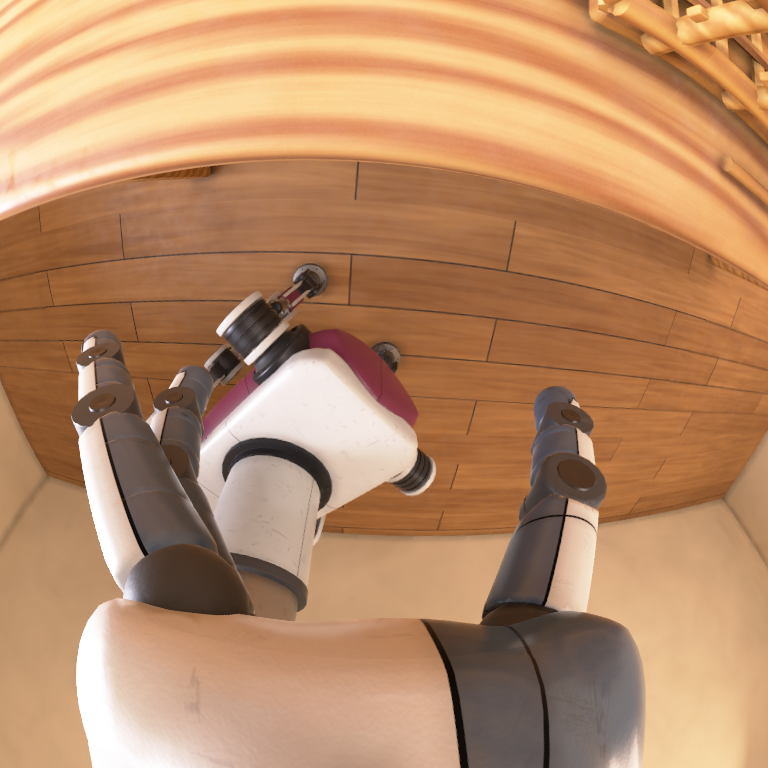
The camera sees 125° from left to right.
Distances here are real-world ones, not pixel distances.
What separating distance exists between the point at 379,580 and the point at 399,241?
4.329ft

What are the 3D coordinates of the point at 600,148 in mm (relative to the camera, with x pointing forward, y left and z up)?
(183, -160, 174)

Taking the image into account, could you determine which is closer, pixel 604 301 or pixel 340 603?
pixel 604 301

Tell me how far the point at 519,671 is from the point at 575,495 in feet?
0.217

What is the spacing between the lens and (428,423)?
1.216 m

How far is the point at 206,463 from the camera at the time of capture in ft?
1.831

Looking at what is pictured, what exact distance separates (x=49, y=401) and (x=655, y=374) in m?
2.726

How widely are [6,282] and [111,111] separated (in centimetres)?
159.1

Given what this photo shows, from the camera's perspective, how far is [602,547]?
1497 millimetres

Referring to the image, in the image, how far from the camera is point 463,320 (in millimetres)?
1018

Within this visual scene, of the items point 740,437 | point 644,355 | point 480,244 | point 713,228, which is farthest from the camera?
point 740,437

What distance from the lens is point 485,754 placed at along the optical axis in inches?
0.64

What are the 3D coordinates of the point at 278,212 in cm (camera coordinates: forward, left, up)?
(84.1, 28.5, 46.3)

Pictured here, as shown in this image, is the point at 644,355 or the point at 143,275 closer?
the point at 143,275

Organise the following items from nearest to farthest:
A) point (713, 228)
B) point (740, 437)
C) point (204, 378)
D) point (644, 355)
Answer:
point (204, 378), point (713, 228), point (644, 355), point (740, 437)

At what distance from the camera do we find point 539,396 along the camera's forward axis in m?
0.136

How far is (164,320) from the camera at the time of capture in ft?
3.239

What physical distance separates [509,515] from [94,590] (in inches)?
78.85

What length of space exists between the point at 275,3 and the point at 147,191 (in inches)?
37.45

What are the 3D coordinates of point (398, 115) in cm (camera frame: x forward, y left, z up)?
(18.0, -0.9, 17.3)

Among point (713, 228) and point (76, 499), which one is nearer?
point (713, 228)

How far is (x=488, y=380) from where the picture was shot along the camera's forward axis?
112.8 cm

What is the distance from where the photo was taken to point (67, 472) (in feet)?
4.615
